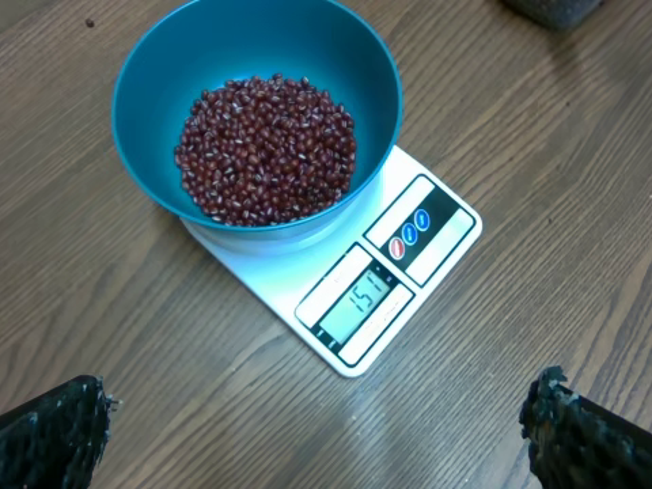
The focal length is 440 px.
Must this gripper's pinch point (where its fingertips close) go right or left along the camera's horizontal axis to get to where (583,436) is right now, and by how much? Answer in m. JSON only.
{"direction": "right", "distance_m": 0.047}

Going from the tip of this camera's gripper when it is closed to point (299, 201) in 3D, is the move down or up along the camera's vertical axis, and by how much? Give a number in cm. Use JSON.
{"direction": "up", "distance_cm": 6.2}

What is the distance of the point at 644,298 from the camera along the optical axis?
321 mm

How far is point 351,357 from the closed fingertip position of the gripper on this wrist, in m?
0.20

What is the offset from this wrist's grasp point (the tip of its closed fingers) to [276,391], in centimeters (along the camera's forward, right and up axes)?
(20.4, -3.2, -6.6)

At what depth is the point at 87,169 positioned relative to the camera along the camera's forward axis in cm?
35.5

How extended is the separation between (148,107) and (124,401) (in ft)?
0.64

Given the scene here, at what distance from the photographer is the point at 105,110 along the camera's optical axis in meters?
0.37

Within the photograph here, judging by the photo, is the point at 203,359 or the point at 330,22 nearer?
the point at 330,22

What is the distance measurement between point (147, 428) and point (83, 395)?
236 mm

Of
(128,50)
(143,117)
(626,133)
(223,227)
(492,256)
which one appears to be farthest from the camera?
(128,50)

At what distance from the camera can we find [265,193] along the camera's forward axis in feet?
0.94

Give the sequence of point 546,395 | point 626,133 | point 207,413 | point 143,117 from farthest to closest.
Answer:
point 626,133 > point 207,413 > point 143,117 > point 546,395

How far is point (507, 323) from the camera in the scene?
1.031 ft

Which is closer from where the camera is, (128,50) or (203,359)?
(203,359)

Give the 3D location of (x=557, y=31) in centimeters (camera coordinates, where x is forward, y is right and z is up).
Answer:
(39.9, 21.0, 19.3)

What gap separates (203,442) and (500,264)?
0.24 m

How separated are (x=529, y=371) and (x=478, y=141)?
7.15 inches

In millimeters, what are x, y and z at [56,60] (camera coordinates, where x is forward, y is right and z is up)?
(390, -242, 165)

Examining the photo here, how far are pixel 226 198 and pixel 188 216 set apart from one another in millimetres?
60

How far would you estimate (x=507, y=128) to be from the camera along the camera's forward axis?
1.200ft

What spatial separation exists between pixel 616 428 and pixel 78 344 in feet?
1.08

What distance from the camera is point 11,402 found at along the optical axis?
29.7cm

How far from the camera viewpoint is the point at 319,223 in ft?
0.87

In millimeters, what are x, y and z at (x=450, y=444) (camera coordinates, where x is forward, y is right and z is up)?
(289, 82, -132)

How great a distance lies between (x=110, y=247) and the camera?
333mm
